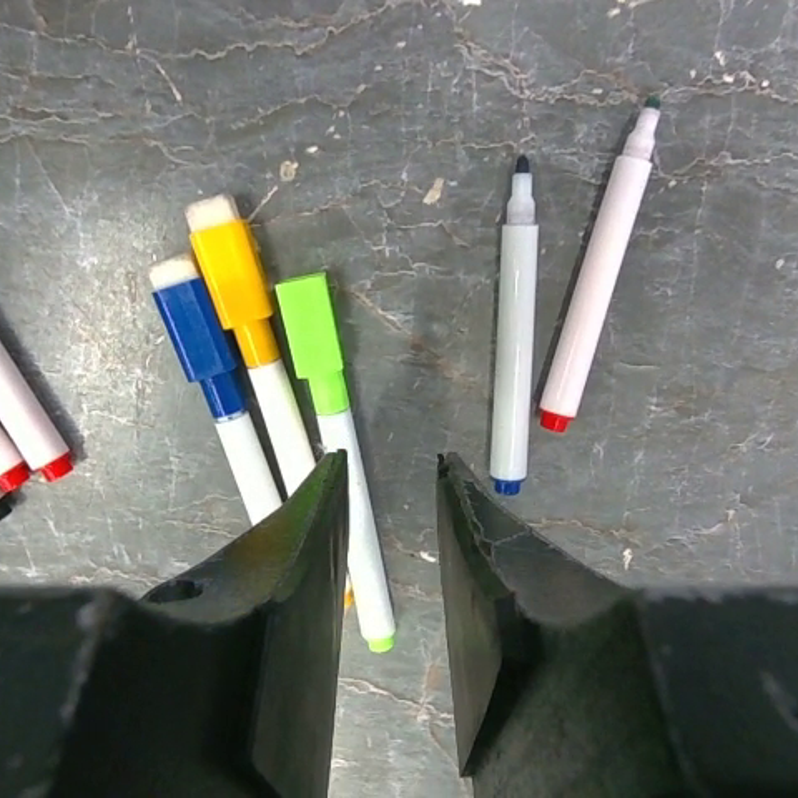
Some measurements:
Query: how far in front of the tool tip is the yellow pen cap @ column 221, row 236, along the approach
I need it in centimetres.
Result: 4.4 cm
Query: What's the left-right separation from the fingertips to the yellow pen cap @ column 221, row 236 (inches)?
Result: Left by 1.6 in
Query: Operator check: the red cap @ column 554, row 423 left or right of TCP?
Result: Right
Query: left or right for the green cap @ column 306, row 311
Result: Left
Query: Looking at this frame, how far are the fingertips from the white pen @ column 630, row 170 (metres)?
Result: 0.094 m
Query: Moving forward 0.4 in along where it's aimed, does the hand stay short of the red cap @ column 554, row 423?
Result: Yes
